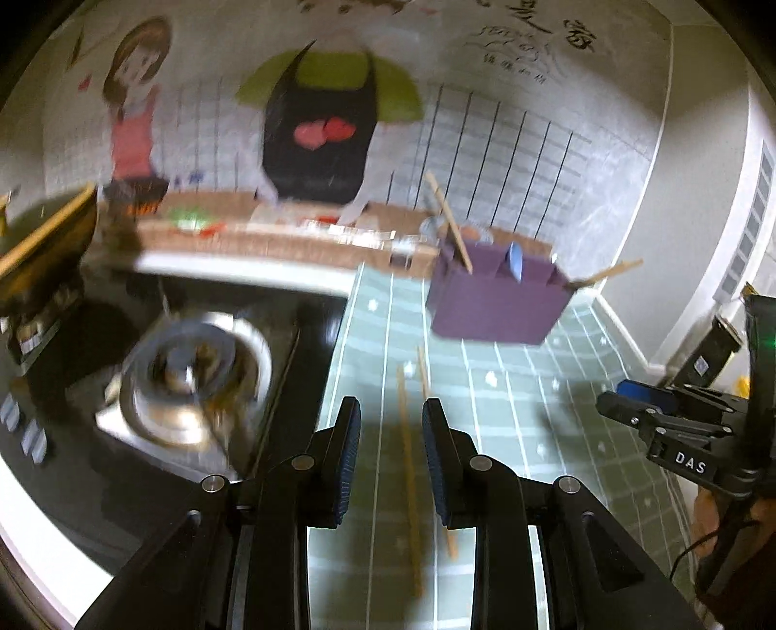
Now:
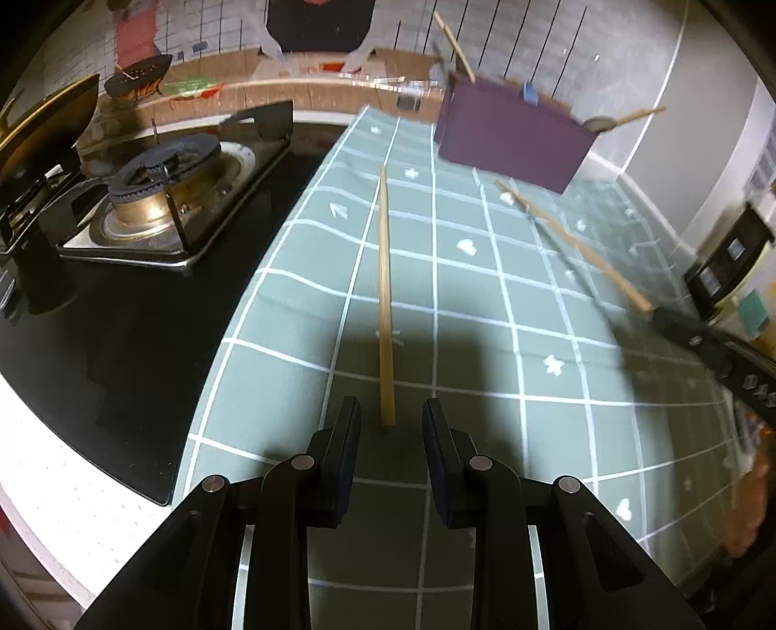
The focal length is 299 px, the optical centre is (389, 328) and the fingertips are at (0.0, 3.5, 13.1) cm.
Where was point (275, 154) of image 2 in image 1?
[289, 350]
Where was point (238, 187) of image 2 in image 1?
[265, 398]
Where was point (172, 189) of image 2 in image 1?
[205, 403]
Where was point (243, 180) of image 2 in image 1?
[266, 388]
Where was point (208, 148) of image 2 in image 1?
[230, 355]
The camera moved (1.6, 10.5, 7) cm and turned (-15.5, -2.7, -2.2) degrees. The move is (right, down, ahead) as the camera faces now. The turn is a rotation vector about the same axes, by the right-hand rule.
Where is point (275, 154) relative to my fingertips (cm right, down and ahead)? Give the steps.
Match in image 1: (289, 350)
Lens distortion: too large to triangulate
Depth ≈ 23.6 cm
Right of the camera ≈ -10.9 cm
Down from the camera ≈ -16.6 cm
From the fingertips = (right, down, depth) − fingertips = (-10.9, -16.6, 23.6) − (0.0, 3.5, 13.1) = (-10.9, -20.1, 10.5) cm
Is that point where the fingertips would close? no
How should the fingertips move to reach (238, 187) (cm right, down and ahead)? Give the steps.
Match in image 1: (265, 398)
Lens distortion: too large to triangulate
Depth ≈ 19.9 cm
Right of the camera ≈ -12.1 cm
Down from the camera ≈ -11.4 cm
From the fingertips = (right, down, depth) − fingertips = (-12.1, -11.4, 19.9) − (0.0, 3.5, 13.1) = (-12.1, -14.9, 6.8) cm
Is that point where the fingertips would close? no
